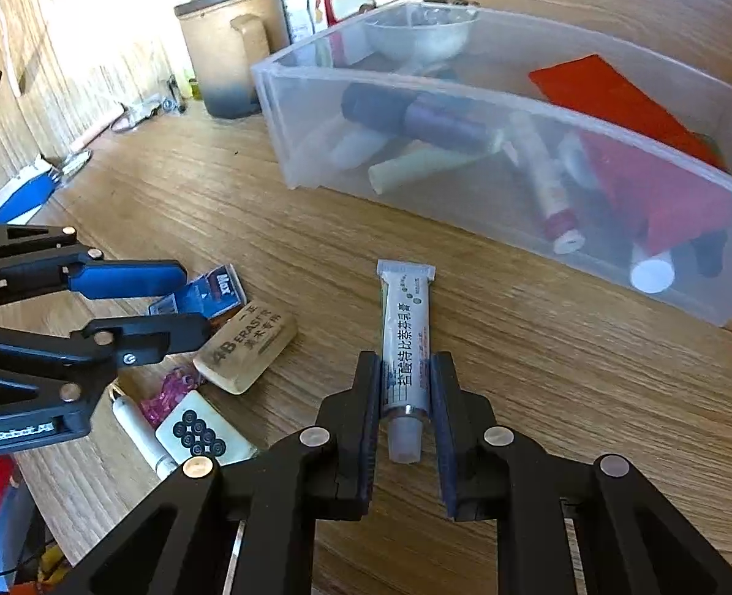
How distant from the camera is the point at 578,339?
0.13m

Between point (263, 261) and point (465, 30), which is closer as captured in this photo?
point (263, 261)

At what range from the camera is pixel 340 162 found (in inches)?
7.12

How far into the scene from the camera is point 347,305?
6.30 inches

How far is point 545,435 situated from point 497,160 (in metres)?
0.10

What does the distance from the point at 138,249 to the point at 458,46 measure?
264mm

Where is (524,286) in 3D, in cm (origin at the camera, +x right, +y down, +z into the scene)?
(6.8, -0.4, 15.3)

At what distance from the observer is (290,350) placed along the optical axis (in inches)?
5.93

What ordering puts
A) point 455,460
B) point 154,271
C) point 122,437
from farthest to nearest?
point 154,271 > point 122,437 > point 455,460

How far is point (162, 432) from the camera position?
0.383 ft

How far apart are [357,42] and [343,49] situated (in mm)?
16

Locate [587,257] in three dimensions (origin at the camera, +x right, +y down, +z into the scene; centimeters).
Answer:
(9.6, -1.7, 14.4)

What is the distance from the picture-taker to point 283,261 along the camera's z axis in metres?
0.18

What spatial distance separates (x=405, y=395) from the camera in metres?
0.11

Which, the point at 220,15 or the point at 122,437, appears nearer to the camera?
the point at 122,437

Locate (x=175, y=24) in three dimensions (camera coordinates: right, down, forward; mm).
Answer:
(-200, -264, 269)

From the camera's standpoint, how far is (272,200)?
21.0 cm

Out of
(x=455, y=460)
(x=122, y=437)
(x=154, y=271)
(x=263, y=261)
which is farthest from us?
(x=263, y=261)

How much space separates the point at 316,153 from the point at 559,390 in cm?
15.8

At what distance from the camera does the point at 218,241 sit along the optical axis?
0.643 feet

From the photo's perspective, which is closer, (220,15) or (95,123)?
(220,15)

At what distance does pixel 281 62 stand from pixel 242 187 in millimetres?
87

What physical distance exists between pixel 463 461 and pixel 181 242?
0.631ft
